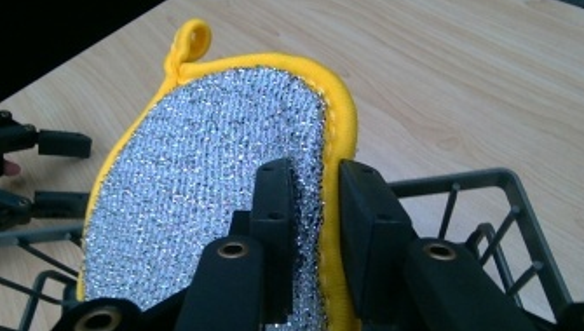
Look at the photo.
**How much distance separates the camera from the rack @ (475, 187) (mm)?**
141 millimetres

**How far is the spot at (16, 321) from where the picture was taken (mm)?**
255 millimetres

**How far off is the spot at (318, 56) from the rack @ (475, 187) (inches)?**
9.4 inches

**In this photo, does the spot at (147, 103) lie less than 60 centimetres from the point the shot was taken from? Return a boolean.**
true

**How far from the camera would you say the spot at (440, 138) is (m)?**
0.273 metres

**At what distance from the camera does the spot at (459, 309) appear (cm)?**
5.6 centimetres

